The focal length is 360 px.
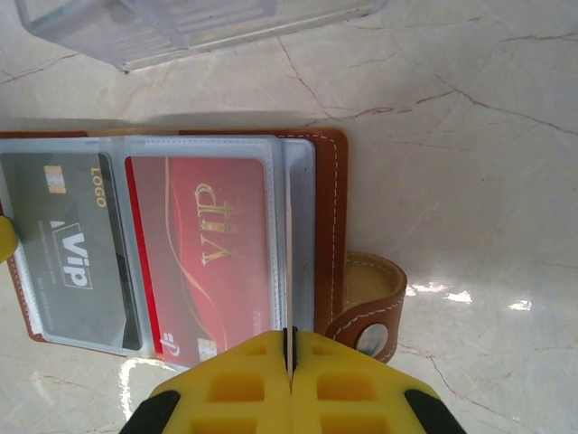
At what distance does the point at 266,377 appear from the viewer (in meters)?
0.068

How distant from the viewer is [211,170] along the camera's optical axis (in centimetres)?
11.3

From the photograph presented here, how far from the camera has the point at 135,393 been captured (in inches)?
7.23

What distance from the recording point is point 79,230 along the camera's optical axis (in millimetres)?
143

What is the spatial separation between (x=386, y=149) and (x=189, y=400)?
3.31 inches

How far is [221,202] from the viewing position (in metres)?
0.115

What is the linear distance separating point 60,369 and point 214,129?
0.569ft

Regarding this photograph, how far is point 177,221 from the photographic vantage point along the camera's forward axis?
12.3 cm

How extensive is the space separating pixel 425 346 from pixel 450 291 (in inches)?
0.90

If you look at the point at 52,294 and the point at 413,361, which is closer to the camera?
the point at 413,361

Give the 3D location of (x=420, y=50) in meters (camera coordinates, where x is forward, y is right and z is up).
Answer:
(0.096, 0.037, 0.046)

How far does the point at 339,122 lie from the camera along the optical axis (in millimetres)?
109

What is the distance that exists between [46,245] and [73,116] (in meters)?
0.057

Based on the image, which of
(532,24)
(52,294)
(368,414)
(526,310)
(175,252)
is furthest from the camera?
(52,294)

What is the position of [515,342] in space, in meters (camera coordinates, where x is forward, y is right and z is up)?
(0.111, 0.073, -0.039)

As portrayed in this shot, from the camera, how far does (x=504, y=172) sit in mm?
98

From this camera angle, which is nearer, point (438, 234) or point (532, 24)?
point (532, 24)

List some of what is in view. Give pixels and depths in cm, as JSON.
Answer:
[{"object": "grey card", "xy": [68, 258], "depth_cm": 15.0}, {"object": "red card", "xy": [209, 253], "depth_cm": 12.3}]
